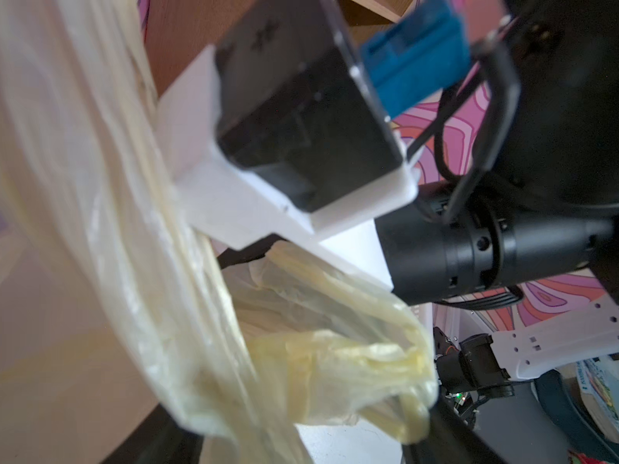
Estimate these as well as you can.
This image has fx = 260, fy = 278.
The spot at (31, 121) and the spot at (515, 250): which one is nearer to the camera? the spot at (31, 121)
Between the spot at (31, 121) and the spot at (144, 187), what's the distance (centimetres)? 2.1 cm
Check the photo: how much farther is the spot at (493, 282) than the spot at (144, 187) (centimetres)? 7.9 cm
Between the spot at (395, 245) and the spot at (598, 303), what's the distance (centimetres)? 37.8 cm
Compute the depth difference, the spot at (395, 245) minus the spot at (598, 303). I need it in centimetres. -20.6 cm
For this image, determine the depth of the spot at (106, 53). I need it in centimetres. 4.4 cm
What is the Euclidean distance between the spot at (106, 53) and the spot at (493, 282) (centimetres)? 15.7 cm
